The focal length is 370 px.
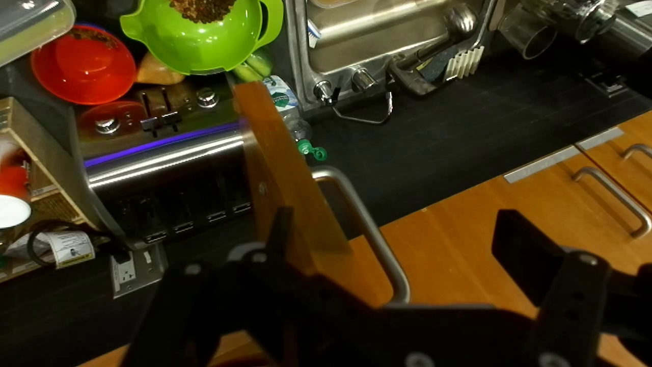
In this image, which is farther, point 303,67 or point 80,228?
point 303,67

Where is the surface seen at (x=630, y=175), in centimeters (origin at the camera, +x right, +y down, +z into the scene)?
(43.2, -1.1, 53.2)

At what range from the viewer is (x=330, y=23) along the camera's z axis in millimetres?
942

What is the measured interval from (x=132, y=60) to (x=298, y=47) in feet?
1.10

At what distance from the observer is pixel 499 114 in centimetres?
104.3

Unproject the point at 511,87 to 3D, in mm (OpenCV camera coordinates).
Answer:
(543, -282, 1097)

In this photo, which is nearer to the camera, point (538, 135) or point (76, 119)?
point (76, 119)

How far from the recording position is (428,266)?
0.46 m

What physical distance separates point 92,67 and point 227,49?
0.756 ft

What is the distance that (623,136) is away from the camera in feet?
1.87

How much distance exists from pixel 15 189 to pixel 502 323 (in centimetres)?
73.9

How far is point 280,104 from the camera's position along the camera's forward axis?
2.522 ft

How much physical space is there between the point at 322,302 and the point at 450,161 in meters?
0.94

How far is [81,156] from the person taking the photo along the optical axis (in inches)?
24.71

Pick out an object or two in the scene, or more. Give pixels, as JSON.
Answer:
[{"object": "handle", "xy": [367, 230]}]

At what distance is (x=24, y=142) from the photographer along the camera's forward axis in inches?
25.06

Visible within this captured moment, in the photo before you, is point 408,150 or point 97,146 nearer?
point 97,146

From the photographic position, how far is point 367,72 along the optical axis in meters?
0.96
